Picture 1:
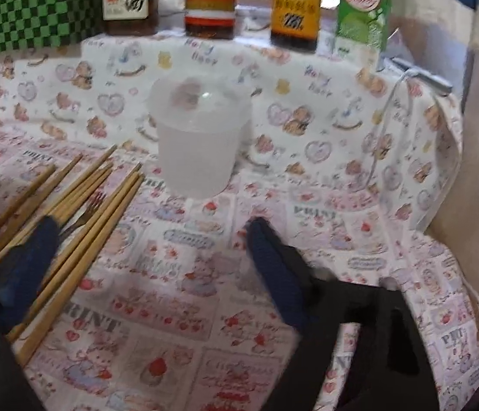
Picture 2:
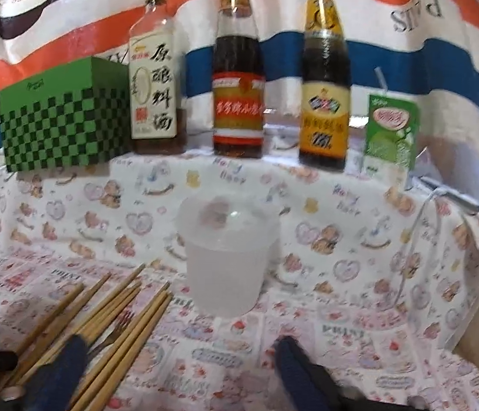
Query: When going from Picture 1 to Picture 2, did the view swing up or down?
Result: up
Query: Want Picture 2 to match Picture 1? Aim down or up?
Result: down
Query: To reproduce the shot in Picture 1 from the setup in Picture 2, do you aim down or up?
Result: down
